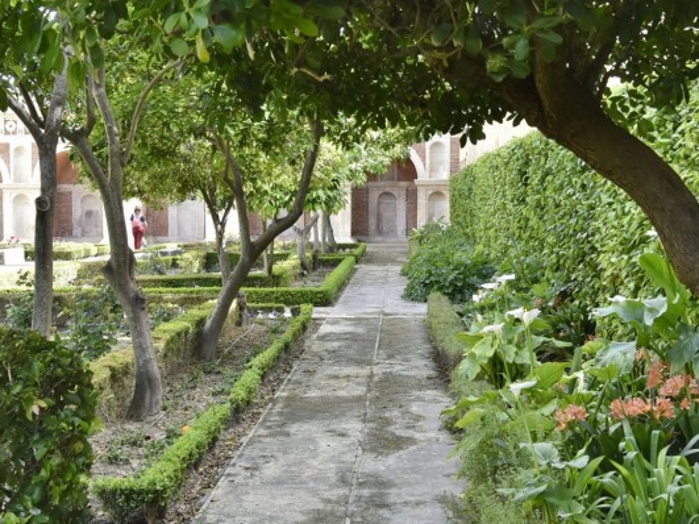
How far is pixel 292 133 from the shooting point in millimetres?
12488

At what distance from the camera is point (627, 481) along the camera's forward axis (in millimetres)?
4183

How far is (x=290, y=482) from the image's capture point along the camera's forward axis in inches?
271

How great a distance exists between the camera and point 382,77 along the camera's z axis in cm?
458

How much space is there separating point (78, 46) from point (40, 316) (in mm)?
4677

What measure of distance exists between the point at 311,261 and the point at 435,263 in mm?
11961

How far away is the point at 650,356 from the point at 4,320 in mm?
11359

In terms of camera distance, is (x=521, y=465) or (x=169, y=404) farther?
(x=169, y=404)

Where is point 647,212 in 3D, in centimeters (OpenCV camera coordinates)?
(90, -15, 302)

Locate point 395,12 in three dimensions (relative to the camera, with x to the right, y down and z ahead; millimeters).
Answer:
(158, -849, 3449)

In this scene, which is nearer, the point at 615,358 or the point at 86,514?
the point at 86,514

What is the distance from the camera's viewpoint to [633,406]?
480cm

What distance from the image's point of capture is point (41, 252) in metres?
7.67

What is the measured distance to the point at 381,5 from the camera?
10.2ft

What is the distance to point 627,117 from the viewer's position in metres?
4.50

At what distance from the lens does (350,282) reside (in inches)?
993

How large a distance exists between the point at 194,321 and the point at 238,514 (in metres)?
6.96

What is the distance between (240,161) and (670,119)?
335 inches

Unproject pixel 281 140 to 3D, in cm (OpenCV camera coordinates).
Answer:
(-68, -123, 1030)

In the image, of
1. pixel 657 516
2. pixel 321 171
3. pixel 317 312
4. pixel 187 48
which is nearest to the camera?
pixel 187 48

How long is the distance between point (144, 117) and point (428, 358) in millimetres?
4444

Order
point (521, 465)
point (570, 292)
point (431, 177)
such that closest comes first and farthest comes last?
point (521, 465) < point (570, 292) < point (431, 177)

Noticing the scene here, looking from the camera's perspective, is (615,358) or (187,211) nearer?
(615,358)
